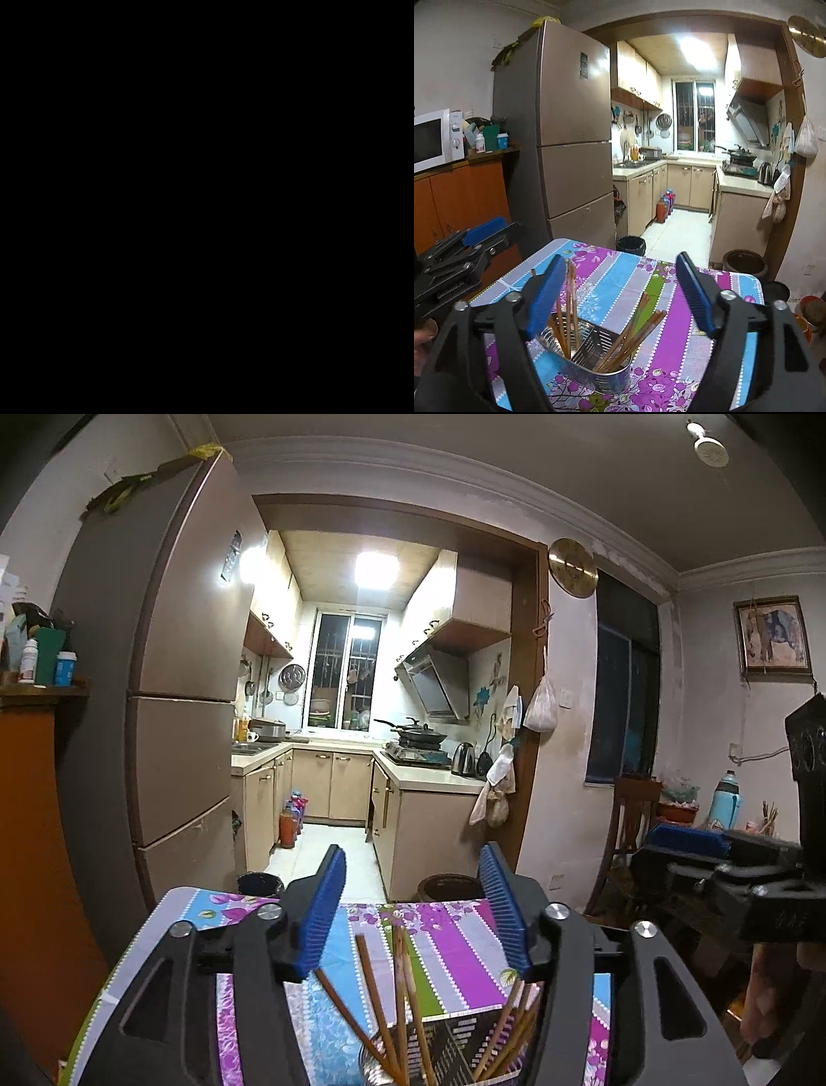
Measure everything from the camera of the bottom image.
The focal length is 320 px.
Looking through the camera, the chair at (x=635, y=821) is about 62.0 in away.
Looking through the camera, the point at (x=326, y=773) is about 114.7 in away.
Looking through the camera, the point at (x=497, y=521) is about 47.4 in away.
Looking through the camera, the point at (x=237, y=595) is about 32.5 in away.
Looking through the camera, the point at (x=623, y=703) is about 63.6 in away.
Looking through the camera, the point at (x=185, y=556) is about 19.3 in away.
